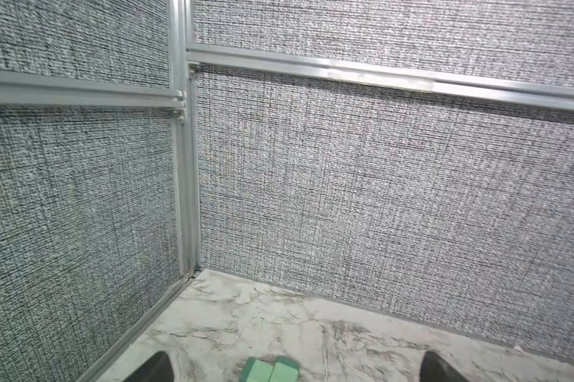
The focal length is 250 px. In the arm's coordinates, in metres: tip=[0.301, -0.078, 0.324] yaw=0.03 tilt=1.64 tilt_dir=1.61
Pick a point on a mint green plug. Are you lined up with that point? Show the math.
Mint green plug: pixel (283, 379)
Spot straight below the gripper: below the picture
Error right in the picture ≈ 0.033 m
Error up in the picture ≈ 0.208 m
Picture right, in the arm's axes = (cos(yaw), sin(yaw)) = (cos(0.03), sin(0.03)) = (1.000, 0.030)
Picture up, in the arm's axes = (-sin(yaw), cos(yaw)) = (-0.030, 1.000)
Move = error right × picture right + error up × picture up = 0.033 × (1.000, 0.030) + 0.208 × (-0.030, 1.000) = (0.027, 0.209) m
Goal = tip + move = (0.301, -0.078) + (0.027, 0.209) = (0.328, 0.131) m
Distance to move = √(0.027² + 0.209²) = 0.211 m
Lined up (within 0.02 m)? 0.211 ≥ 0.02, so no
